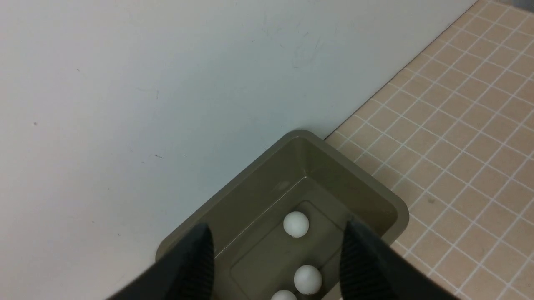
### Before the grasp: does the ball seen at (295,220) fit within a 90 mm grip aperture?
yes

